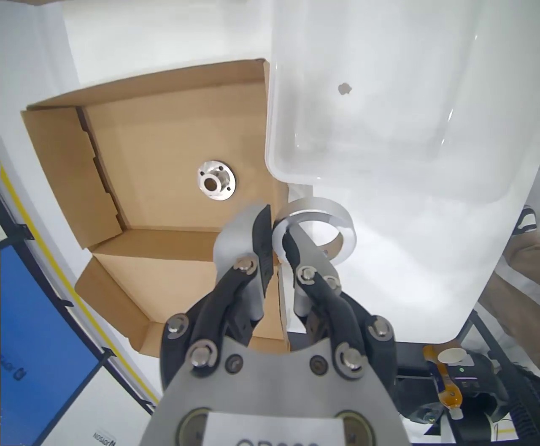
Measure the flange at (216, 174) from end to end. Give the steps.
Real span ≈ 5.6 cm
Endpoints: (216, 160), (216, 200)
Span in the image = 200 − 160 = 40 px
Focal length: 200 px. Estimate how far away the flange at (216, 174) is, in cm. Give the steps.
Distance = focal length × real span ÷ span in the image = 200 × 5.6 ÷ 40 = 28.0 cm
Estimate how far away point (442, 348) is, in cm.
54.8
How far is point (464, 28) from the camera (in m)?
0.166
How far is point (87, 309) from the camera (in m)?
1.527
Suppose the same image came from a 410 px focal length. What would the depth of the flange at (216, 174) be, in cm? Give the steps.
Distance = focal length × real span ÷ span in the image = 410 × 5.6 ÷ 40 = 57.4 cm
